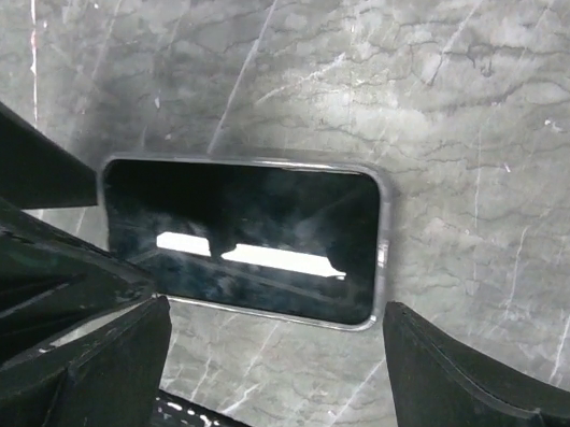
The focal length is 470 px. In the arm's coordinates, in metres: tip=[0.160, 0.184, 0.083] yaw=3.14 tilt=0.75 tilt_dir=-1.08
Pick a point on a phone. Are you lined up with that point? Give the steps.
Phone: pixel (256, 235)
Going straight down, the gripper lands at: (344, 258)
Error right in the image: about -0.045 m
Error up in the image: about 0.008 m
Image right, in the arm's axes = (cos(yaw), sin(yaw)) = (cos(3.14), sin(3.14)) = (-1.000, 0.002)
Image up, in the arm's axes = (-sin(yaw), cos(yaw)) = (-0.002, -1.000)
Move = error right * image right + error up * image up = -0.045 * (-1.000, 0.002) + 0.008 * (-0.002, -1.000) = (0.045, -0.008) m
Goal = tip + move = (0.160, 0.184) + (0.045, -0.008) = (0.205, 0.176) m
Length of the move = sqrt(0.045^2 + (-0.008)^2) = 0.046 m
Lined up (within 0.02 m)? 0.046 >= 0.02, so no
